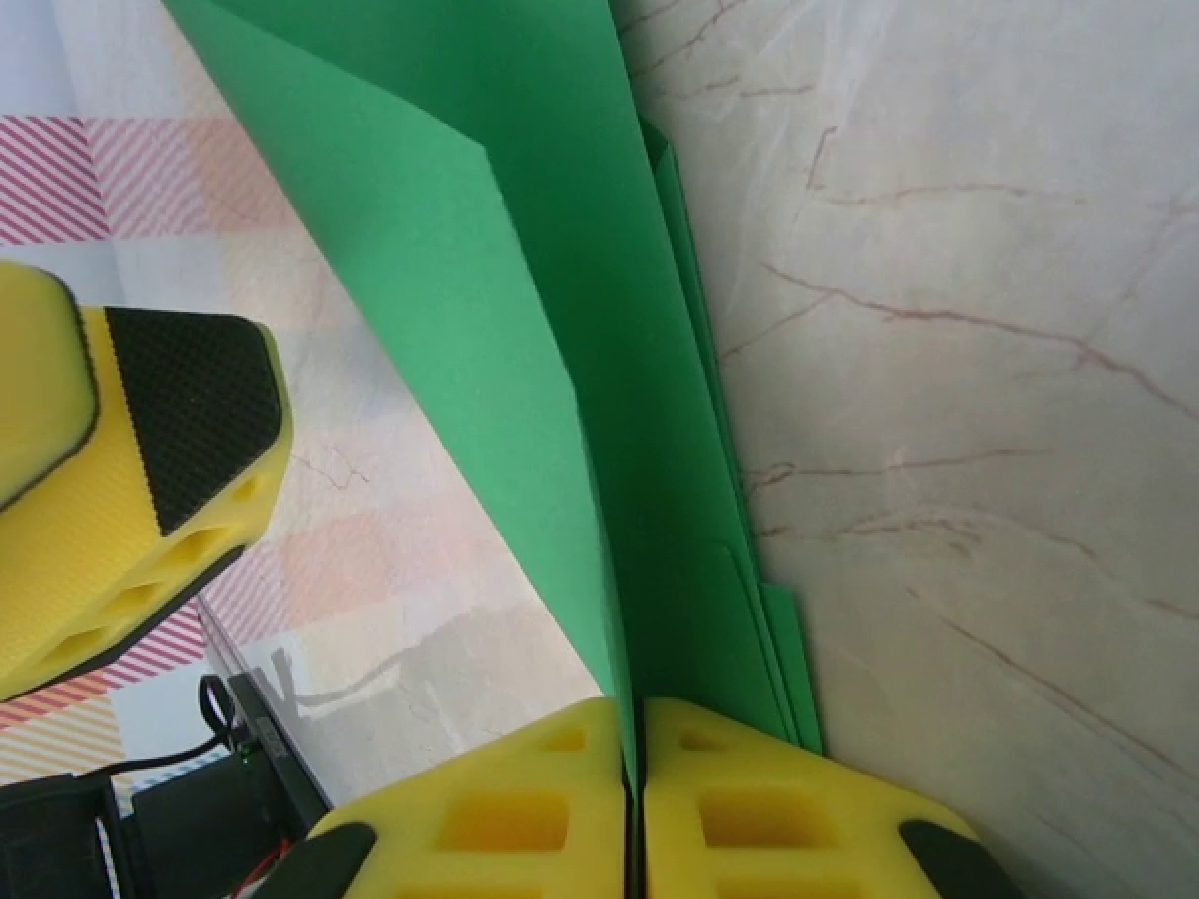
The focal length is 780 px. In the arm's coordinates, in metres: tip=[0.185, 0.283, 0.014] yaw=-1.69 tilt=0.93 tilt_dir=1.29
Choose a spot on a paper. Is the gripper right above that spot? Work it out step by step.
Paper: pixel (480, 131)
Spot straight below the gripper: (677, 716)
Offset right in the image ≈ -0.025 m
Offset up in the image ≈ 0.068 m
Image right, in the arm's axes = (cos(yaw), sin(yaw)) = (cos(-1.69), sin(-1.69)) = (-0.119, -0.993)
Image up, in the arm's axes = (-sin(yaw), cos(yaw)) = (0.993, -0.119)
Move = offset right · image right + offset up · image up = -0.025 · (-0.119, -0.993) + 0.068 · (0.993, -0.119) = (0.070, 0.017) m
Goal = tip + move = (0.185, 0.283) + (0.070, 0.017) = (0.255, 0.300) m
Length of the move = √(0.070² + 0.017²) = 0.072 m
Lined up (within 0.02 m)? 0.072 ≥ 0.02, so no
